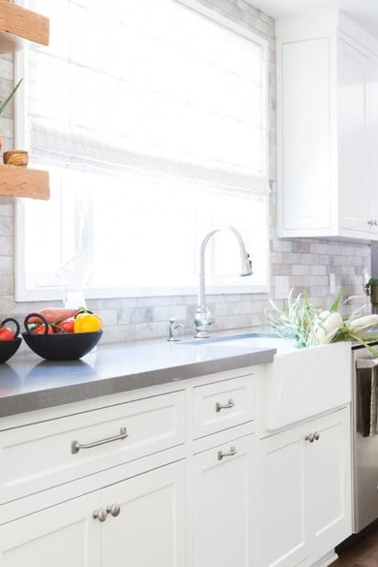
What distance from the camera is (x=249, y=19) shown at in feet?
13.2

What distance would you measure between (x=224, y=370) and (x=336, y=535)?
119 centimetres

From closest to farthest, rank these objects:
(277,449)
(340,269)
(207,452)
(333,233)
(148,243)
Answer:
1. (207,452)
2. (277,449)
3. (148,243)
4. (333,233)
5. (340,269)

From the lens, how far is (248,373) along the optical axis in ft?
8.32

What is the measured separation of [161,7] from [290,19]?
3.61 ft

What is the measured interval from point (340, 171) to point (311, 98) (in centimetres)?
41

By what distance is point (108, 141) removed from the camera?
3005 millimetres

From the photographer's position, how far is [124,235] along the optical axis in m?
3.19

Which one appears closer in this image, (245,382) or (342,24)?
(245,382)

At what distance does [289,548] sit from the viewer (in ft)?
9.20

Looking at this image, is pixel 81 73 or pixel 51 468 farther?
pixel 81 73

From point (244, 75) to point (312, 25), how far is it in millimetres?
497

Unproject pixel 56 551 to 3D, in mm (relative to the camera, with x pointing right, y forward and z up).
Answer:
(-280, 1743, -564)

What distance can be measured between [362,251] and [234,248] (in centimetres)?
168

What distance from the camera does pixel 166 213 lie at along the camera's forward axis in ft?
11.3

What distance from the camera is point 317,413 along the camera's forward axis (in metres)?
2.93

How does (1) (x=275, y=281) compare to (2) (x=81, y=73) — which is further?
(1) (x=275, y=281)

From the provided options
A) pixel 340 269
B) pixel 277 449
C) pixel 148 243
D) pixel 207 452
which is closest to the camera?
pixel 207 452

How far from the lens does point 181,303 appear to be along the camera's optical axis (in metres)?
3.44

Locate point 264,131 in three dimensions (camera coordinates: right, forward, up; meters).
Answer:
(0.39, 4.14, 0.78)

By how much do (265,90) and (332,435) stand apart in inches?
74.2

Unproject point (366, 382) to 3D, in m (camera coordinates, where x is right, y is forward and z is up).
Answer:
(0.72, 3.33, -0.40)

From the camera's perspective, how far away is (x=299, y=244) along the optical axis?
176 inches
